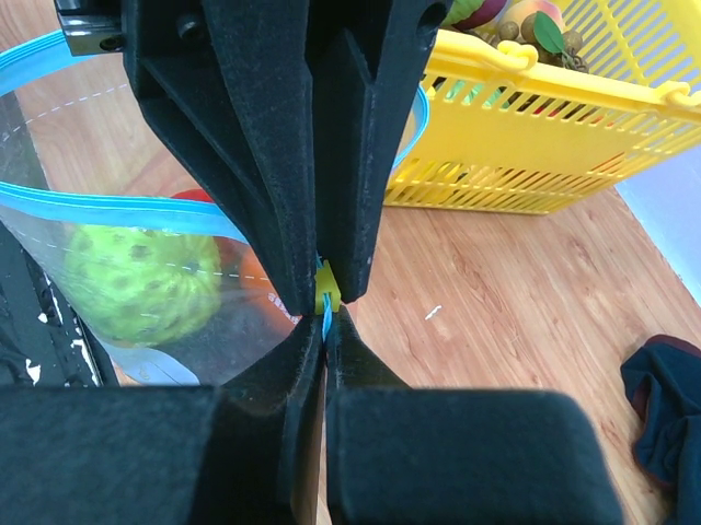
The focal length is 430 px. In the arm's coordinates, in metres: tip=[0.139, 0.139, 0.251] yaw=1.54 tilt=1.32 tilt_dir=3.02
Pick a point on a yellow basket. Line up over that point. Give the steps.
Yellow basket: at (527, 136)
Spot straight below the gripper: (328, 315)
Gap right in the picture ≈ 0.196 m
Gap up in the picture ≈ 0.203 m
Picture right, in the arm's axes = (cos(yaw), sin(yaw)) = (cos(1.54), sin(1.54)) = (0.031, 1.000)
Picture up, in the arm's axes = (-sin(yaw), cos(yaw)) = (-1.000, 0.031)
Move = gap right × picture right + gap up × picture up = 0.196 × (0.031, 1.000) + 0.203 × (-1.000, 0.031) = (-0.197, 0.202) m
New position = tip + move = (0.139, 0.139) + (-0.197, 0.202) = (-0.058, 0.341) m
Distance to move = √((-0.197)² + 0.202²) = 0.282 m
Lined up before moving (within 0.02 m)? 0.282 ≥ 0.02, so no
